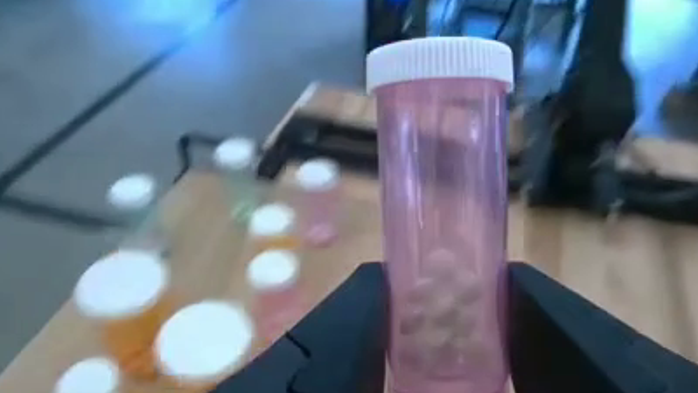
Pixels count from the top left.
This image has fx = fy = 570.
Input: Tell me how far into the scene the pink bottle at (438, 222) sits, measured from the camera. Give it in centimeters. Roughly is fine. Format: JSON
Output: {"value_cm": 9}
Input: Would you say pixel (390, 56) or pixel (199, 89) is farther from the camera? Format: JSON
Output: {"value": "pixel (199, 89)"}
Input: What is the depth value of pixel (630, 355), in centimeters? Roughly is fine. Format: JSON
Output: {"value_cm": 7}
Input: the depth at pixel (484, 264), in centimeters? Roughly is fine. Format: JSON
Output: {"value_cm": 9}
Input: Depth of pixel (463, 198) from the viewer, in centimeters? Roughly is fine. Format: JSON
Output: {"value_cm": 9}
Input: What's the range from the camera to pixel (503, 77), in centimeters? Roughly is fine. Format: JSON
Output: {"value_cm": 9}
Input: From the camera's point of view, is pixel (503, 285) more than 6 centimetres away? Format: JSON
Output: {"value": true}
